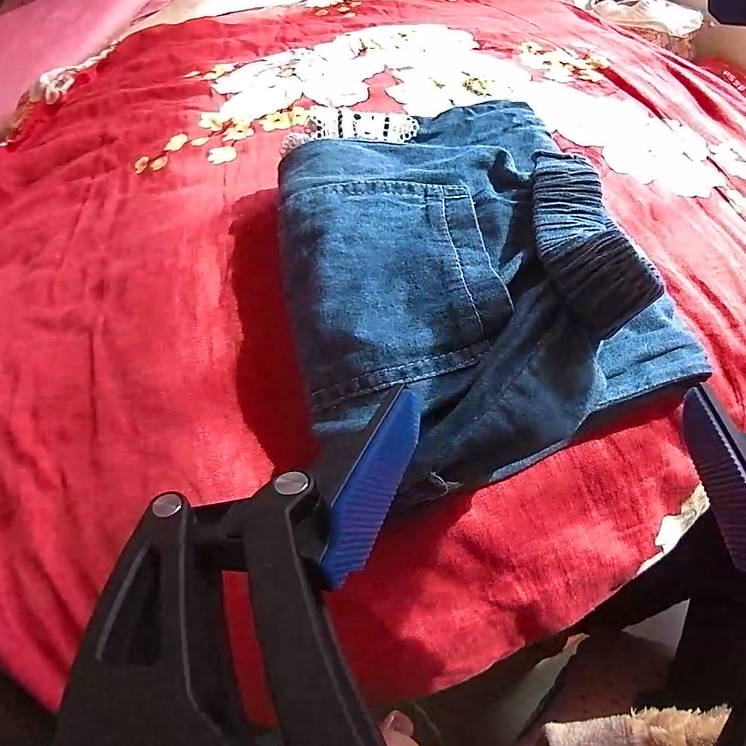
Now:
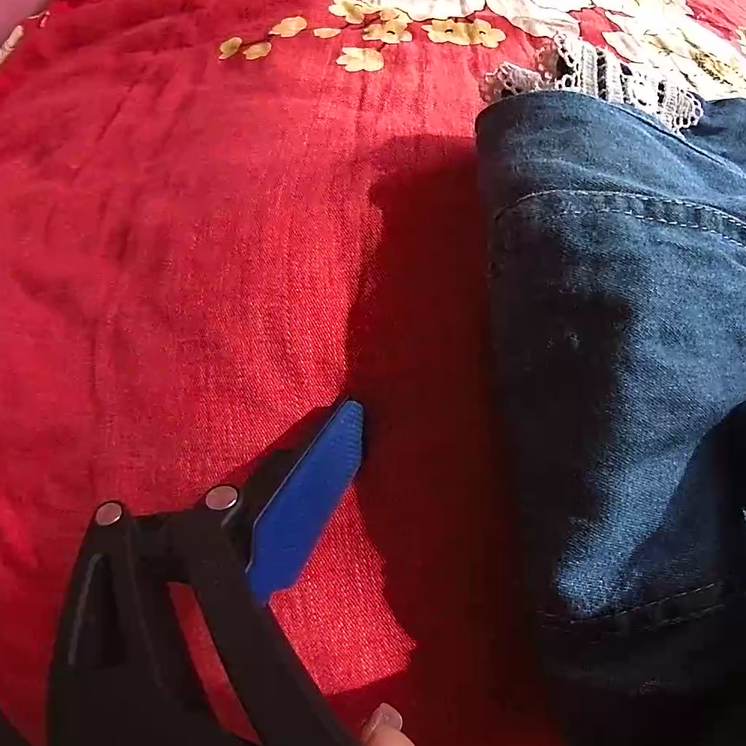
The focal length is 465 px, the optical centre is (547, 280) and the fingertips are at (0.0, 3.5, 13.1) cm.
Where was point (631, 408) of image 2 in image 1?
[326, 271]
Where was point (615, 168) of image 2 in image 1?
[334, 172]
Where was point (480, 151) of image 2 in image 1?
[278, 187]
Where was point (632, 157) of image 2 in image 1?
[344, 163]
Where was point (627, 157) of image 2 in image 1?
[341, 164]
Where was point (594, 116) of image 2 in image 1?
[326, 148]
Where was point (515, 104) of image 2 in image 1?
[290, 155]
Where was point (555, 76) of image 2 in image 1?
[314, 133]
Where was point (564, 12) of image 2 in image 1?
[360, 81]
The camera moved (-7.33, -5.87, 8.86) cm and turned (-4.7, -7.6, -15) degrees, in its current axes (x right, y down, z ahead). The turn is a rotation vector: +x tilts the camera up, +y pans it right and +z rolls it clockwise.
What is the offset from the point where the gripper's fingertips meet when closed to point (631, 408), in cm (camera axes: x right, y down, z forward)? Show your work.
Same point in image 1: (326, 271)
Lens distortion: too large to triangulate
Estimated depth ~ 8.2 cm
Right of the camera = (x - centre x) * depth / focal length = (631 - 547) * 8.2 / 465 = 1.5 cm
Down from the camera = (y - centre y) * depth / focal length = (408 - 280) * 8.2 / 465 = 2.3 cm
From the fingertips = (right, down, depth) - fingertips = (1.5, 2.3, 8.2) - (0.0, 3.5, 13.1) = (1.5, -1.2, -4.9) cm
Between the fingers? no
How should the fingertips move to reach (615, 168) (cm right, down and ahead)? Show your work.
Same point in image 1: (334, 172)
Lens distortion: too large to triangulate
Estimated depth ~ 11.3 cm
Right of the camera = (x - centre x) * depth / focal length = (615 - 547) * 11.3 / 465 = 1.7 cm
Down from the camera = (y - centre y) * depth / focal length = (168 - 280) * 11.3 / 465 = -2.7 cm
From the fingertips = (right, down, depth) - fingertips = (1.7, -2.7, 11.3) - (0.0, 3.5, 13.1) = (1.7, -6.2, -1.8) cm
Between the fingers? no
